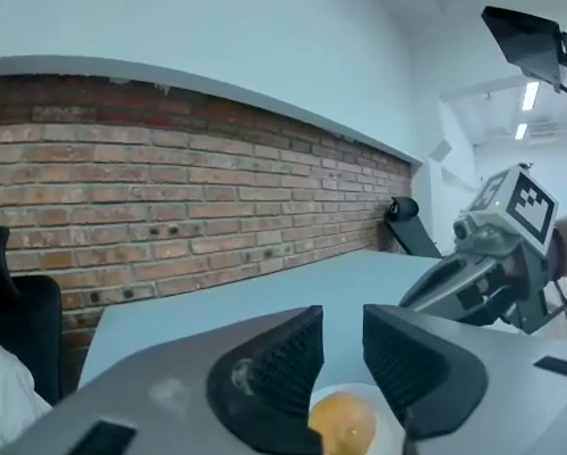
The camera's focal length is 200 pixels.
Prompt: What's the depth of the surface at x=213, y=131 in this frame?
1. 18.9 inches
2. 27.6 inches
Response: 2

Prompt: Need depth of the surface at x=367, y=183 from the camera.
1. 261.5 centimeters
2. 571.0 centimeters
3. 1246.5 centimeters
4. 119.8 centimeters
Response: 4

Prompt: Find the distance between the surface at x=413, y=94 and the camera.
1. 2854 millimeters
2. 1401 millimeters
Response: 2

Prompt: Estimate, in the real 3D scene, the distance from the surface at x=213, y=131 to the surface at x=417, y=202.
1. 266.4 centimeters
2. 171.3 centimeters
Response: 2

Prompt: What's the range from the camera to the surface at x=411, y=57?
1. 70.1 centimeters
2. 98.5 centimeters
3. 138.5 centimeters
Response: 3

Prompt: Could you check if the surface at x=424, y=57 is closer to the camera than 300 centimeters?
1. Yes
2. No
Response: 1

